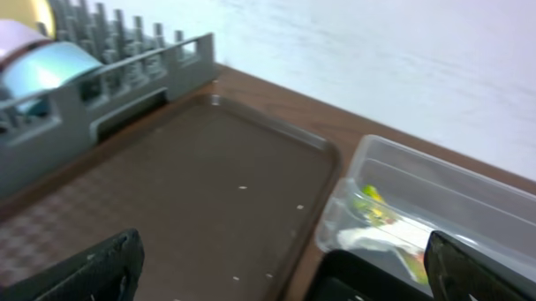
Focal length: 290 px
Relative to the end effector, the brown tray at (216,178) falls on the left.
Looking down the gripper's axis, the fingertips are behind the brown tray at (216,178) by twenty-seven centimetres.
